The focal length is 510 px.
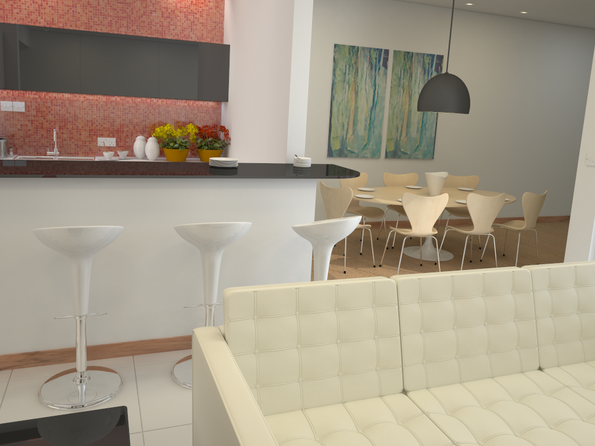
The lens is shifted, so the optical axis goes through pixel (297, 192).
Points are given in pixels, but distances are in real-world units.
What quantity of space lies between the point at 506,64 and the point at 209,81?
15.3ft

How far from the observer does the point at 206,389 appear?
186 centimetres

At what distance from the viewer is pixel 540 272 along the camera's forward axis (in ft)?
8.60

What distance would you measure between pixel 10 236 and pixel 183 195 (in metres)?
1.02

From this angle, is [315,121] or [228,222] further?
[315,121]

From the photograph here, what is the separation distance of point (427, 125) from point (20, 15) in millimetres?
5345

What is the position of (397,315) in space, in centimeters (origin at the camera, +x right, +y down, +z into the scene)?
(45, 55, 230)

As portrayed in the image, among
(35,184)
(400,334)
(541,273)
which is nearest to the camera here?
(400,334)

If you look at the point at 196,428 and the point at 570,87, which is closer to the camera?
the point at 196,428

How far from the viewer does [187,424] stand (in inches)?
106

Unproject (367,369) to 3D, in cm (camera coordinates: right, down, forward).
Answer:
(30, 77, 222)

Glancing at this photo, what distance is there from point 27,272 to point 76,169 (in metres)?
0.68

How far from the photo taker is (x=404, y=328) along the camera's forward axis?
2305 millimetres

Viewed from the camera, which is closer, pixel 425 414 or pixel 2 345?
pixel 425 414

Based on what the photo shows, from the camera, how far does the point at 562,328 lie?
103 inches

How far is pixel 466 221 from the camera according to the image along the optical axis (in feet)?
26.5

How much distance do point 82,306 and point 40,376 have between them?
619 millimetres

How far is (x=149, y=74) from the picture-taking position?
18.8ft

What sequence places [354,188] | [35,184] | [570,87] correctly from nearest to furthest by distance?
[35,184] → [354,188] → [570,87]

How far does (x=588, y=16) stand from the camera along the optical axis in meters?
7.42

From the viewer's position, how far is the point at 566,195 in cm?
875

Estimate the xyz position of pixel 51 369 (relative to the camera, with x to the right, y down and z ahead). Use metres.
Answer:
(-1.51, 1.08, 3.15)

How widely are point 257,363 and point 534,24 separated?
771 centimetres
